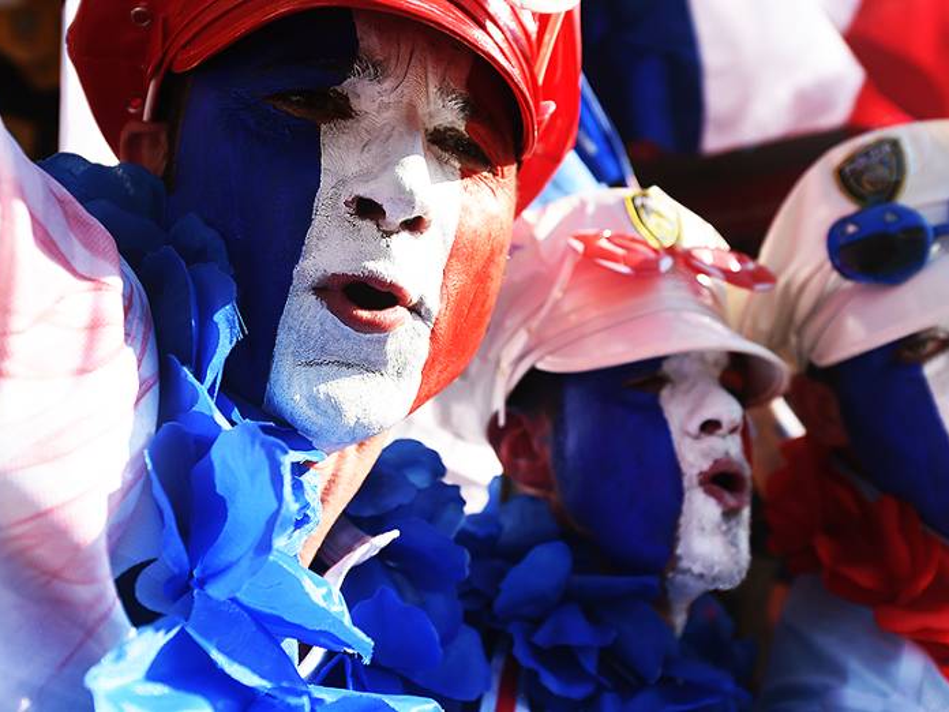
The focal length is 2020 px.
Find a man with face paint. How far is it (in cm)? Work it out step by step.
Location: (931, 428)
Edges: (927, 126), (940, 707)
Size in pixels = √((940 - 927)² + (707 - 126)²) = 581 px
Real size ≈ 33.7 cm
Depth = focal length · real size / size in pixels = 2020 · 33.7 / 581 = 117.2 cm
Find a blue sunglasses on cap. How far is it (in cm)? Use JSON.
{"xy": [914, 236], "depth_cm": 117.0}
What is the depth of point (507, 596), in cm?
109.2
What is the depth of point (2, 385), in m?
0.782
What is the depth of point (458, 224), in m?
0.929
